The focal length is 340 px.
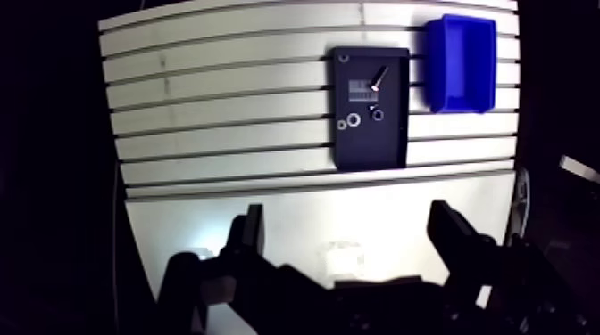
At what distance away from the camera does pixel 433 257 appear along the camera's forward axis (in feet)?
2.17

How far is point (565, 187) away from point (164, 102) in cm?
232.9

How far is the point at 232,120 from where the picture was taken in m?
0.58

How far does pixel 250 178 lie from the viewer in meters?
0.62

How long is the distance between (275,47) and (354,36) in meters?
0.13

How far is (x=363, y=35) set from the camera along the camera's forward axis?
0.53 meters

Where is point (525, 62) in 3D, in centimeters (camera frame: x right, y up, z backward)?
(128.7, 58.6, -145.4)

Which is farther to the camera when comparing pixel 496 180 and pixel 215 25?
pixel 496 180

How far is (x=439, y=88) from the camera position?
512 mm

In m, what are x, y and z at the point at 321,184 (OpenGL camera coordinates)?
(0.063, -0.025, -0.619)

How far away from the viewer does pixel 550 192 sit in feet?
5.57

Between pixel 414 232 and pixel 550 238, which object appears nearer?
pixel 414 232

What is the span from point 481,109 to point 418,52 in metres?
0.15

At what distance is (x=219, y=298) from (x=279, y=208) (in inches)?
19.42

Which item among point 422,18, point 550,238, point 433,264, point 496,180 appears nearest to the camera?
point 422,18

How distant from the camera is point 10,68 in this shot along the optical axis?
100.8 cm

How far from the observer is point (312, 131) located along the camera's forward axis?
0.59 m

